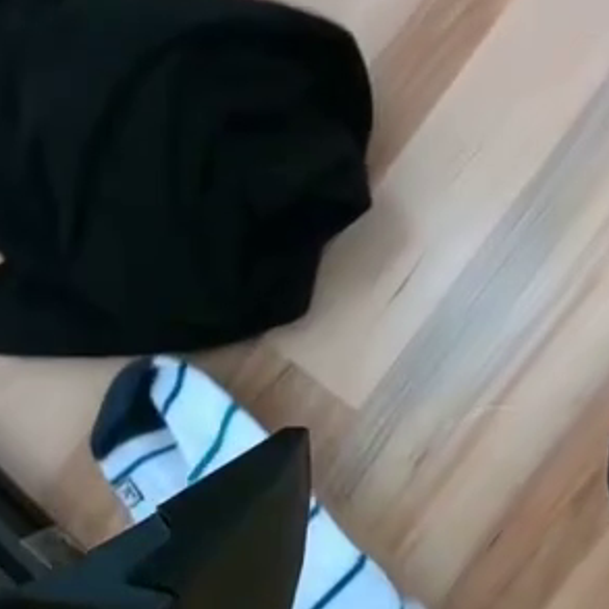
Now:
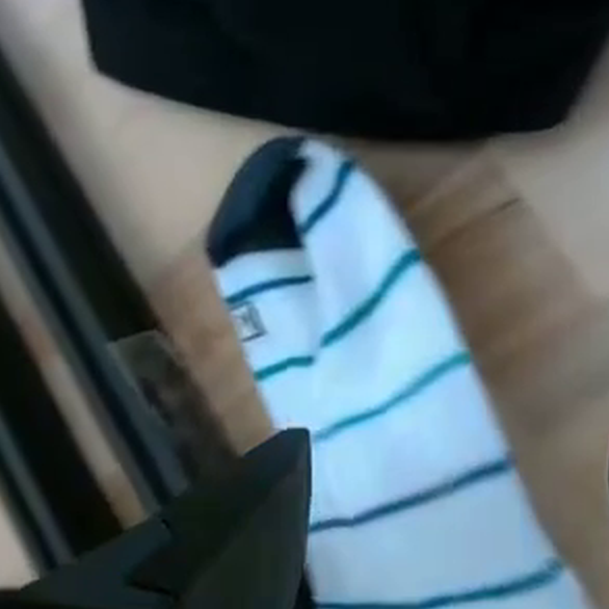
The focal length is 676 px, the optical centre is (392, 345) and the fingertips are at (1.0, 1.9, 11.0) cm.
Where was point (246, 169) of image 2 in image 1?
[116, 384]
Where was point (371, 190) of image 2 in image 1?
[201, 375]
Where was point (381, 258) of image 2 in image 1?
[216, 415]
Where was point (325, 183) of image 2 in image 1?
[171, 380]
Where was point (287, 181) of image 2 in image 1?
[147, 384]
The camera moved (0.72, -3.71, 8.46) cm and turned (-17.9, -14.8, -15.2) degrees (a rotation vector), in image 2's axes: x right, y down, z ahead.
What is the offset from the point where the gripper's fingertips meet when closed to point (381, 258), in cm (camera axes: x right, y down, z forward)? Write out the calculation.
In image 1: (216, 415)
Lens distortion: small
With the camera's turn undone = (216, 415) rotated by (17.9, 14.8, 15.2) degrees = (408, 178)
Disparity in y = 178 - 258 = -80 px
Pixels from centre = 178 - 345 = -167 px
Depth = (focal length * move down - pixels from centre * move ahead) / disparity = (676 * (-3.71) - (-167) * 8.46) / (-80) = (-2507.96 - (-1412.82)) / (-80) = -1095.14 / (-80) = 13.7 cm
Right of the camera = (x - centre x) * depth / focal length = (381 - 392) * 13.7 / 676 = -0.2 cm
Down from the camera = (y - centre y) * depth / focal length = (258 - 345) * 13.7 / 676 = -1.8 cm
From the fingertips = (right, down, depth) - fingertips = (-0.2, -1.8, 13.7) - (1.0, 1.9, 11.0) = (-1.2, -3.7, 2.7) cm
Between the fingers? no
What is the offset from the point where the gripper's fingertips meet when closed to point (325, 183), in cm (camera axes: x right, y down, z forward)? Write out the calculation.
In image 1: (171, 380)
Lens distortion: small
With the camera's turn undone = (171, 380) rotated by (17.9, 14.8, 15.2) degrees = (374, 133)
Disparity in y = 133 - 183 = -50 px
Pixels from centre = 133 - 345 = -212 px
Depth = (focal length * move down - pixels from centre * move ahead) / disparity = (676 * (-3.71) - (-212) * 8.46) / (-50) = (-2507.96 - (-1793.52)) / (-50) = -714.44 / (-50) = 14.3 cm
Right of the camera = (x - centre x) * depth / focal length = (325 - 392) * 14.3 / 676 = -1.4 cm
Down from the camera = (y - centre y) * depth / focal length = (183 - 345) * 14.3 / 676 = -3.4 cm
From the fingertips = (right, down, depth) - fingertips = (-1.4, -3.4, 14.3) - (1.0, 1.9, 11.0) = (-2.4, -5.3, 3.3) cm
Between the fingers? no
